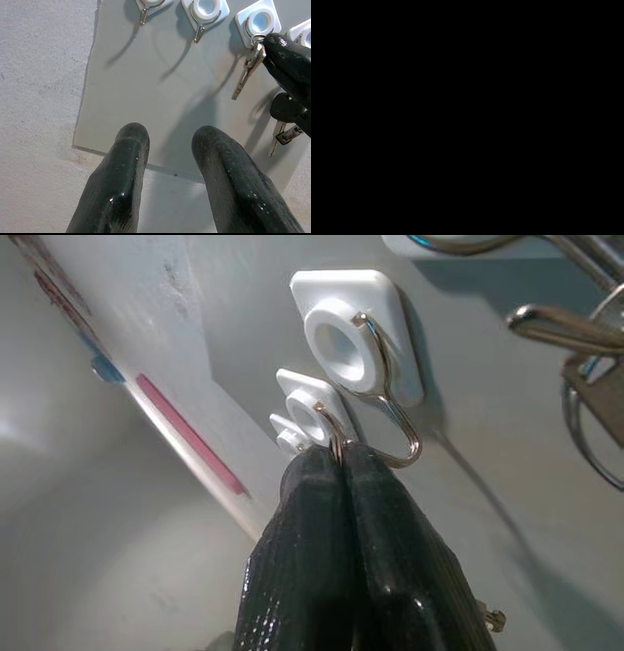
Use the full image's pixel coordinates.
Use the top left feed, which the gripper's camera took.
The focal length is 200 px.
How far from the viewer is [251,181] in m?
0.06

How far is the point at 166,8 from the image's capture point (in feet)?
0.69

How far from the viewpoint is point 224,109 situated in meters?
0.24

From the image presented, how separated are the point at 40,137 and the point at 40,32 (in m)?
0.13

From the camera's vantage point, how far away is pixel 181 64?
229 mm

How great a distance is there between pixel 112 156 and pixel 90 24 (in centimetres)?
19.8

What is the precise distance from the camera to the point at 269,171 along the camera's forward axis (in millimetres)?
267

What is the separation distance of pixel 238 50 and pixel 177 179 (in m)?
0.18

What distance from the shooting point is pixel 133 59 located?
227 mm

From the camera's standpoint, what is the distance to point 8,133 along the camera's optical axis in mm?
253

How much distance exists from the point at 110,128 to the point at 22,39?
14.0cm

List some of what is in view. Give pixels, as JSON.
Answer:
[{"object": "key ring", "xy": [257, 39]}]

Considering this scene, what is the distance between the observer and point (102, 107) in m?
0.24

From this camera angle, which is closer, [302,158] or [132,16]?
[132,16]

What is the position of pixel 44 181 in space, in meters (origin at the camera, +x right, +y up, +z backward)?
(-0.157, -0.091, -0.274)

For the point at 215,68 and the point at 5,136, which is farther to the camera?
the point at 5,136

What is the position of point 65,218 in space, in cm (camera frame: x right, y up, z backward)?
(-13.7, -15.2, -29.3)

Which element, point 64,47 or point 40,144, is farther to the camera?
point 40,144
